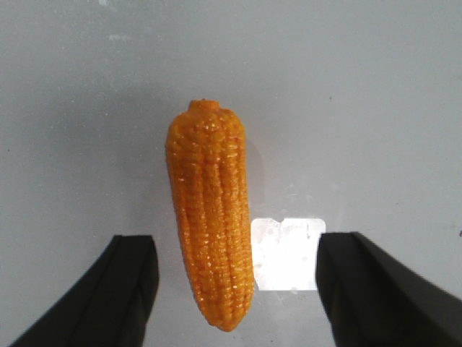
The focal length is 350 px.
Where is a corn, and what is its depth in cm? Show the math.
Pixel: (206, 139)
Opposite edges: (202, 99), (216, 326)
Size in the image = √((216 - 202)² + (326 - 99)²) = 227 px
True size ≈ 12.9 cm
Depth = focal length · true size / size in the image = 350 · 12.9 / 227 = 19.9 cm
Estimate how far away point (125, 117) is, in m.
0.227
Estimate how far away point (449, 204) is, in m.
0.238
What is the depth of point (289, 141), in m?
0.231
